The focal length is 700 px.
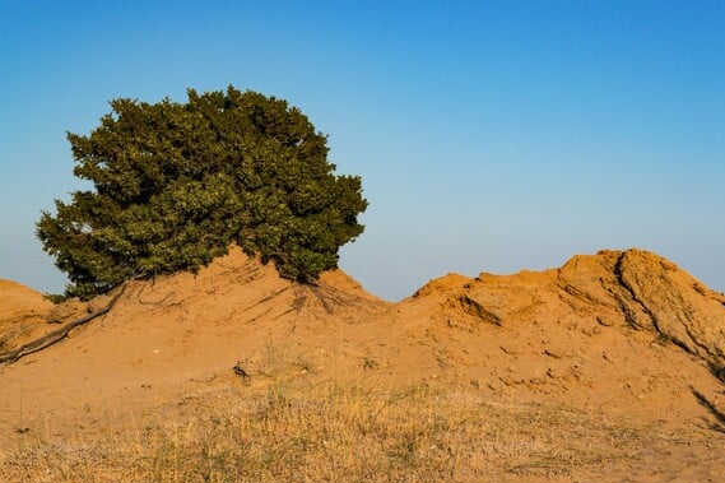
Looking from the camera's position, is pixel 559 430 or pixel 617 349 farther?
pixel 617 349

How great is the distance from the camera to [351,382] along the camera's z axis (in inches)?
484

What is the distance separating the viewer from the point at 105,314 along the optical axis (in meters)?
15.4

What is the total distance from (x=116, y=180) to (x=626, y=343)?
11.5 metres

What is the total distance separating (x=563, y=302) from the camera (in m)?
14.3

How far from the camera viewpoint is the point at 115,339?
567 inches

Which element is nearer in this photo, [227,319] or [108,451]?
[108,451]

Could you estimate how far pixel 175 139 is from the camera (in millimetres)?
16023

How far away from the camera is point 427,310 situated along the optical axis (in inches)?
576

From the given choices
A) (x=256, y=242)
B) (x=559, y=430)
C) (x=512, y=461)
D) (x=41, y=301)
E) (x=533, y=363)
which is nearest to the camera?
(x=512, y=461)

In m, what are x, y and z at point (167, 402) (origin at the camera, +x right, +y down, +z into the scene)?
(-3.23, 2.66, 11.62)

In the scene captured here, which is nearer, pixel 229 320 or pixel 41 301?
pixel 229 320

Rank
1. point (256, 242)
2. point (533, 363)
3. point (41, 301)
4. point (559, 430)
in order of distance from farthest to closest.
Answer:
1. point (41, 301)
2. point (256, 242)
3. point (533, 363)
4. point (559, 430)

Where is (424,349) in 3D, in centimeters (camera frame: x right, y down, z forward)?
(121, 210, 1362)

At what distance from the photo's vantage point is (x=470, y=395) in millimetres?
12083

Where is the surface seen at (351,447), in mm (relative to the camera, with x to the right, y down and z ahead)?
(-139, 2509, 8528)

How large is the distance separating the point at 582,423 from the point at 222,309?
7.60 m

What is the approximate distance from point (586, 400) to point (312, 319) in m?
5.80

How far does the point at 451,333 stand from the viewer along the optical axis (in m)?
13.9

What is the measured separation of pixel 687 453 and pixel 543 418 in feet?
6.92

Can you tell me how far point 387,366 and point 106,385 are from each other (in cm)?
520

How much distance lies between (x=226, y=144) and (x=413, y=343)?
6.39m

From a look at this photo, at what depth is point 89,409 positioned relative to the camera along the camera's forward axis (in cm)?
1158
